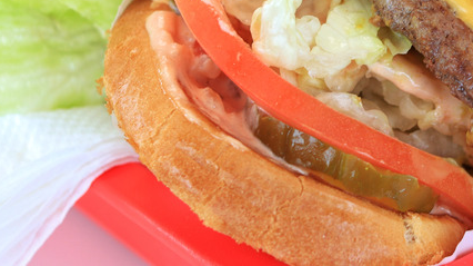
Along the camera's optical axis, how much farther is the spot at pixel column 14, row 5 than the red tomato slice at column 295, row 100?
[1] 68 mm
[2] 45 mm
2
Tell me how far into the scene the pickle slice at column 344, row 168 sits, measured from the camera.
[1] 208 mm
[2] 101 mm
1
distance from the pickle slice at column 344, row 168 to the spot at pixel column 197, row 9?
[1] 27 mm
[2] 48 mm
2
